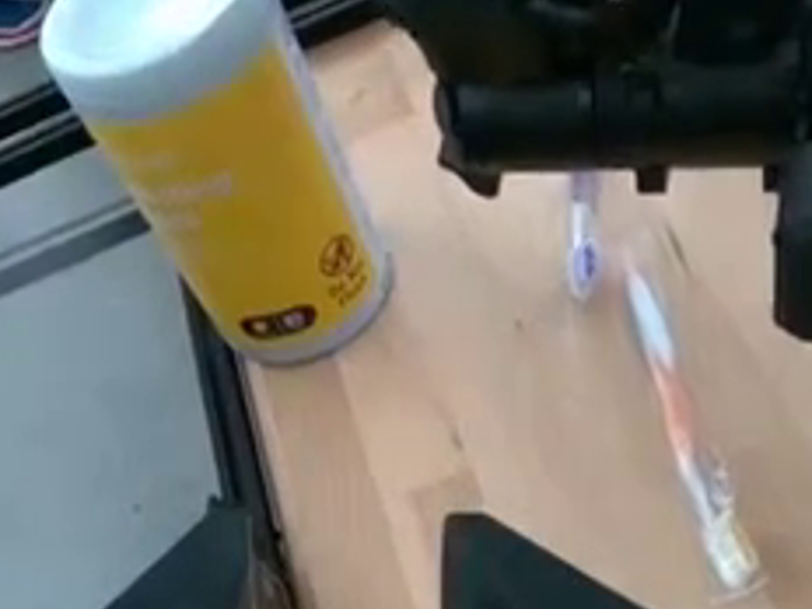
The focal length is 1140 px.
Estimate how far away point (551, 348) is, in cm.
57.1
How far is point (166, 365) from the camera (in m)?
1.860
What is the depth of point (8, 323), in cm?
206.1
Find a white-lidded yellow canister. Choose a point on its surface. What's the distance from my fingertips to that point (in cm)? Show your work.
Where the fingertips would meet: at (364, 563), depth ≈ 10.9 cm
White-lidded yellow canister: at (208, 134), depth ≈ 50.0 cm
Ahead = object depth − fingertip depth = 50.0 − 10.9 = 39.1 cm
Right of the fingertips ≈ -3.1 cm
Down from the fingertips ≈ -12.2 cm
Straight-line distance = √(ahead² + right² + down²) = √(39.1² + (-3.1)² + (-12.2)²) = 41.1 cm
